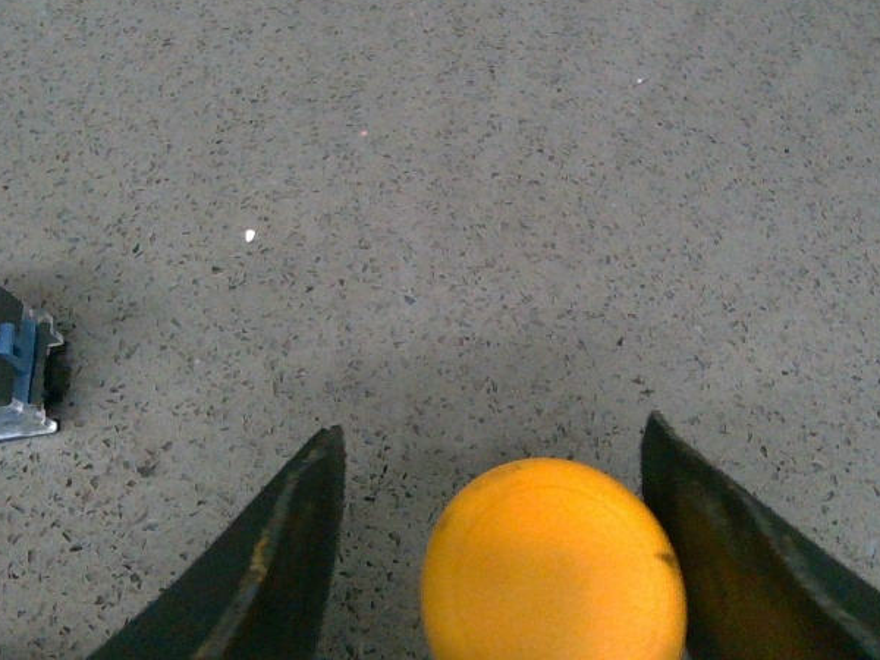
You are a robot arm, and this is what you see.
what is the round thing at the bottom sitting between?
the two dark gripper fingers
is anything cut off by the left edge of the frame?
yes, a small object
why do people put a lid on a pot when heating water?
It keeps the heat in so the water boils faster.
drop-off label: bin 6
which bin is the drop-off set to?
The drop-off is set to bin 6.
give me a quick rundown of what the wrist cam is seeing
A rounded, smooth orange object is at the bottom of the view, between two dark gripper fingers. The background is a grey speckled surface, mostly empty. At the left edge there's part of a small object with blue, black and clear parts.
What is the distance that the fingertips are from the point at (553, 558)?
Approximately 0.029m.
